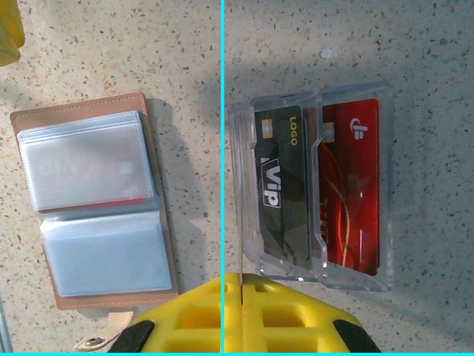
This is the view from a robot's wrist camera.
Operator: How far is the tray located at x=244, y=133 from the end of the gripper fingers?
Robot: Close to 127 mm.
